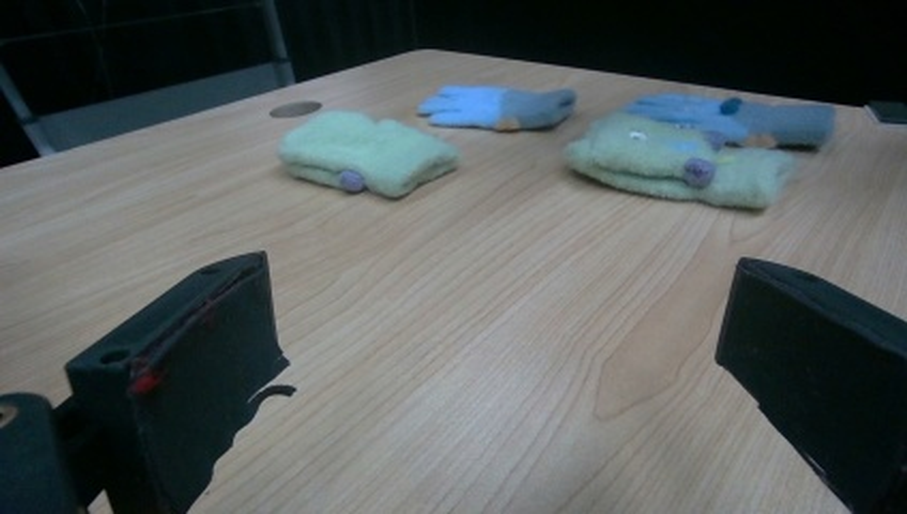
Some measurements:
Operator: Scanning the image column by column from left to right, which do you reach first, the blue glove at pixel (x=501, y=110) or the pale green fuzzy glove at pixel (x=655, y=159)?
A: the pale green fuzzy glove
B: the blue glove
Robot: B
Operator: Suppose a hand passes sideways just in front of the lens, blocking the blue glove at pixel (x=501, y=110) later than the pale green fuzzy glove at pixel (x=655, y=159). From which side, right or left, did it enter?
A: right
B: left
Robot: A
